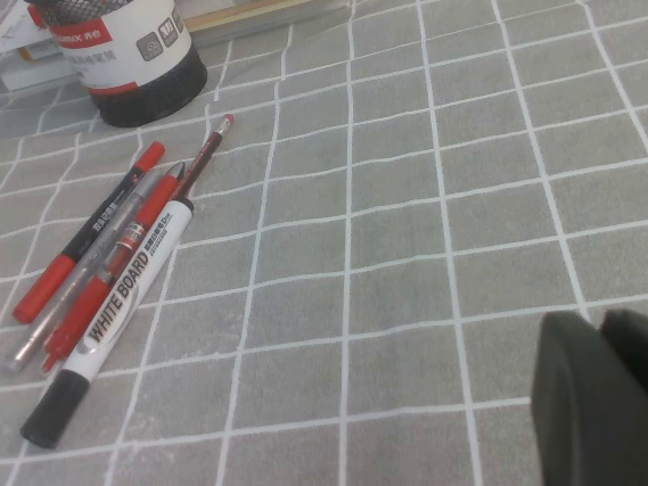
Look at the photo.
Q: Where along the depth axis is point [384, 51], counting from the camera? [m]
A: 0.452
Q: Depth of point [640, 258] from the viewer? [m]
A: 0.276
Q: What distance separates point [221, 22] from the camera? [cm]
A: 52.2
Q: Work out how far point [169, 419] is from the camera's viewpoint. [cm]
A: 29.0
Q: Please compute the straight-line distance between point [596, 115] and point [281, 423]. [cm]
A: 21.7
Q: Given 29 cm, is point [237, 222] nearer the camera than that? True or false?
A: False
